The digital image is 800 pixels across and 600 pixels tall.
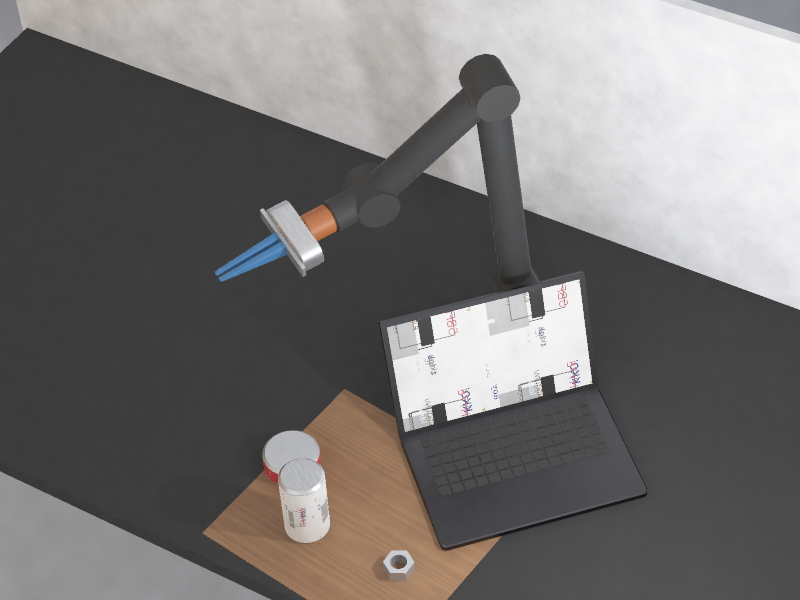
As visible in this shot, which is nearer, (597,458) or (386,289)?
(597,458)

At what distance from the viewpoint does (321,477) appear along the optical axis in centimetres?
269.7

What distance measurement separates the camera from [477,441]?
286.7 centimetres

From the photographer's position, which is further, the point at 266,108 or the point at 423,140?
the point at 266,108

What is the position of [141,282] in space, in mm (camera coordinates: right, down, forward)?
(-422, -29, 3134)

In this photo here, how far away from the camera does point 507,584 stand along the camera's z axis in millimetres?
2709

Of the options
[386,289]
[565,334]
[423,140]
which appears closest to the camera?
[423,140]

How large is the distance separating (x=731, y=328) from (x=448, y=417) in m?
0.485

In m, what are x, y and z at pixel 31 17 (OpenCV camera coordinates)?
(-0.684, -0.524, 3.562)

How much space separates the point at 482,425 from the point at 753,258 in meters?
0.515

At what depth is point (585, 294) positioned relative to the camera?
286.5 centimetres

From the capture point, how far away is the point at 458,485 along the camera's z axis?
281.3 cm

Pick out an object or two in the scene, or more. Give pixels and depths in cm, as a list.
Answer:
- nut (395,559): 273.2 cm
- laptop (506,412): 290.4 cm

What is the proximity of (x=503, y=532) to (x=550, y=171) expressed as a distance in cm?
65.8

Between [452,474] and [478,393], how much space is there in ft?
0.443

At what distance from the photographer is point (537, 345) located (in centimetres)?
287.6

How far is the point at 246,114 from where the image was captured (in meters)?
3.402

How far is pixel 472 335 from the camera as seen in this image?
2.843 m
